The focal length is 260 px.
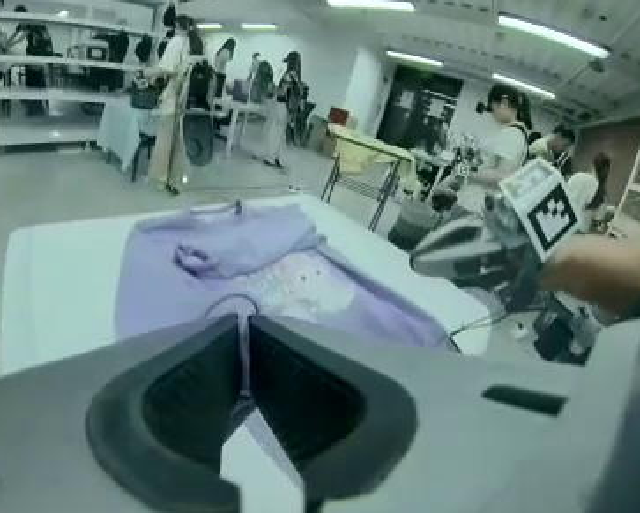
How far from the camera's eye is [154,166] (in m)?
1.863

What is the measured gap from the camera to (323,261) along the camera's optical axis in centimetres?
55.4

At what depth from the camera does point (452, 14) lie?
2657 millimetres

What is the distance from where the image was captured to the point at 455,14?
263.5 cm

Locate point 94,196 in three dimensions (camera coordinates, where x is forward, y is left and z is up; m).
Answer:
(1.535, 1.715, 0.387)

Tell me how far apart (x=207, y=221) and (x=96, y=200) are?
1.787m

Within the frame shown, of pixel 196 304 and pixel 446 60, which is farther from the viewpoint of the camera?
pixel 446 60

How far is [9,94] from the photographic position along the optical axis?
1021 millimetres

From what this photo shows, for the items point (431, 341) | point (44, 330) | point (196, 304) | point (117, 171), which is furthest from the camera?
point (117, 171)

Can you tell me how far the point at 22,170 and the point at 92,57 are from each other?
1440 millimetres

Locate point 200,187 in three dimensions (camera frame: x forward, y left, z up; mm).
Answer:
(2311, 1134, 637)

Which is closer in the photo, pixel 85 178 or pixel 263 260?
pixel 263 260

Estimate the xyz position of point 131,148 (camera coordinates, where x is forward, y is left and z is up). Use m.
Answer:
(1.684, 1.525, 0.841)

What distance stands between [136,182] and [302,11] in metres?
4.324

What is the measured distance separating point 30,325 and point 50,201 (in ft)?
6.411

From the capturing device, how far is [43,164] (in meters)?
1.485

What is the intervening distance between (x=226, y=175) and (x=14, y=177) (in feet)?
7.066

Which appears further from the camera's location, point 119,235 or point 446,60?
point 446,60

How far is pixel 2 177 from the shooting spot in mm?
1119

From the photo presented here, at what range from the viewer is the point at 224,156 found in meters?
3.261

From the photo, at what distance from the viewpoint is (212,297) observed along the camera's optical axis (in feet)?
1.208

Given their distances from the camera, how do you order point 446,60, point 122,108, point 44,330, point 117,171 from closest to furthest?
point 44,330
point 122,108
point 117,171
point 446,60

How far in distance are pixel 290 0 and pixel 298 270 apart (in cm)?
517.2
